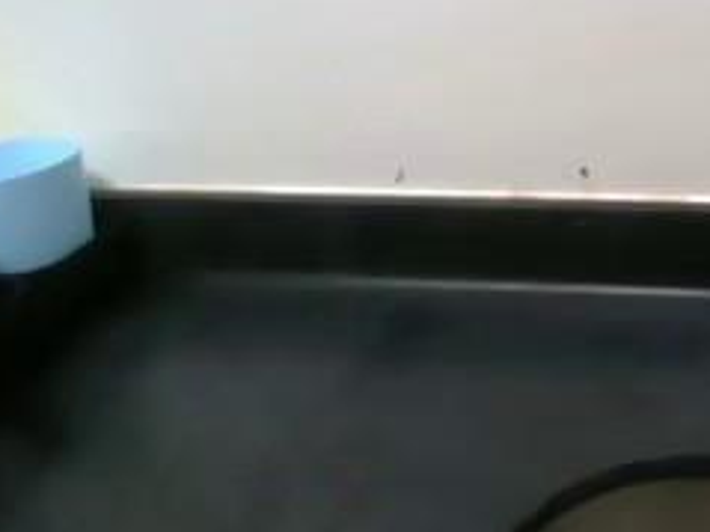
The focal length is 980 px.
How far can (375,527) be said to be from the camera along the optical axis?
1.183 ft

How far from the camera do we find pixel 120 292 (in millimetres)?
575

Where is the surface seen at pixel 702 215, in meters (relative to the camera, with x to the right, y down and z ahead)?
(0.176, -0.026, 0.473)

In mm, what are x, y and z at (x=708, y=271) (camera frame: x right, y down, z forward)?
(181, 3, 477)

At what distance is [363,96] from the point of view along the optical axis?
0.530 m

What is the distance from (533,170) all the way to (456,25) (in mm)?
84

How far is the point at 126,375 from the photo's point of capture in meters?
0.497

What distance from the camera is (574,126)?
495 millimetres

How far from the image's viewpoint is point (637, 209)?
0.485 metres

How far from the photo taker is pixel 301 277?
563 mm

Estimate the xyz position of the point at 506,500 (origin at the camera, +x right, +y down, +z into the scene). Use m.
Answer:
(0.057, 0.088, 0.359)

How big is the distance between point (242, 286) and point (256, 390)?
0.114m

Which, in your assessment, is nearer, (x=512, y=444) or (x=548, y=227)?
(x=512, y=444)

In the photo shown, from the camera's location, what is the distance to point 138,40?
1.840 ft

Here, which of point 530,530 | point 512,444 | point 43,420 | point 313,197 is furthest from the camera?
point 313,197

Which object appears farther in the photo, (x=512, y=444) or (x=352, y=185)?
(x=352, y=185)

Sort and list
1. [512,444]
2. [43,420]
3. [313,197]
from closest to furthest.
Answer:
[512,444] → [43,420] → [313,197]

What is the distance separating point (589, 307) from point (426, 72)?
0.148m

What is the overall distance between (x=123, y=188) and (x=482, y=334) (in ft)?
0.790

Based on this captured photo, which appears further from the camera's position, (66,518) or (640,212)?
(640,212)

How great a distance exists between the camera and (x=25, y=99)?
60.1 centimetres

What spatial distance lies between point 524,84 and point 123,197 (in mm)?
234

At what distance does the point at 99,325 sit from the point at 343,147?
0.516 feet
